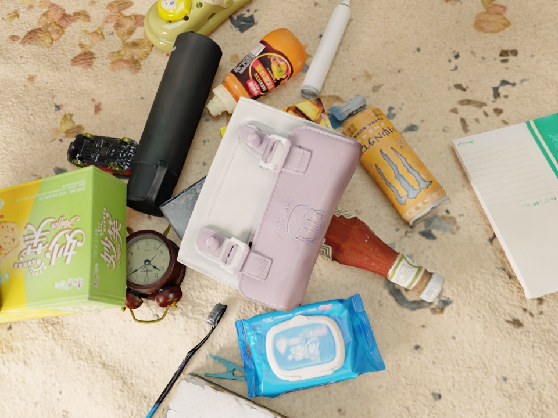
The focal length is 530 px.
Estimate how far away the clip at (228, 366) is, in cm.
62.9
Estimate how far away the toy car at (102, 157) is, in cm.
72.6
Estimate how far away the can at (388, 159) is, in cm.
65.4
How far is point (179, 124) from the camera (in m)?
0.662
